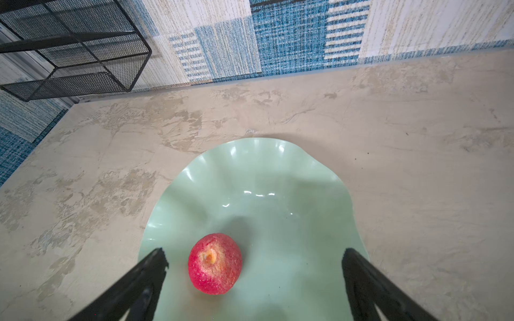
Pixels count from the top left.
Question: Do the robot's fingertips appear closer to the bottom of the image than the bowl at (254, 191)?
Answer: Yes.

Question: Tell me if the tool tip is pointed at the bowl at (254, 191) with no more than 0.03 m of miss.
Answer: no

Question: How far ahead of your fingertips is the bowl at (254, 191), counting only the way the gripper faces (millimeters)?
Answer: For the fingertips to be even with the bowl at (254, 191), the arm must advance 145 mm.

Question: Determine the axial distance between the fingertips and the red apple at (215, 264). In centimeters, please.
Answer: In the gripper's forward direction, the gap from the tips to the red apple at (215, 264) measures 5.6 cm.

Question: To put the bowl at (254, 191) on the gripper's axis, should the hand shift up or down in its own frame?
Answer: For pointing at the bowl at (254, 191), the required vertical shift in the end effector's frame is down.

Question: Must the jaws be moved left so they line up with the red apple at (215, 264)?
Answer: yes

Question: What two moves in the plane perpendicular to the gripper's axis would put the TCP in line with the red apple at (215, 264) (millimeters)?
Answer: In the gripper's frame, pointing the fingers straight at the red apple at (215, 264) calls for a shift of 38 mm to the left and 84 mm down.

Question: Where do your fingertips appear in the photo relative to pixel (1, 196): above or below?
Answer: The fingertips appear below pixel (1, 196) in the photo.

